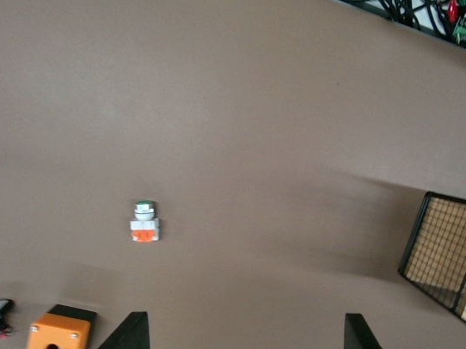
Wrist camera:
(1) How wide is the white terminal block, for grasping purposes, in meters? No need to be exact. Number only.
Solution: 0.04
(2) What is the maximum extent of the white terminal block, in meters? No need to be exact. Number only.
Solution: 0.07
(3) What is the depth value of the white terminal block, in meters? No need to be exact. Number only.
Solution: 0.52
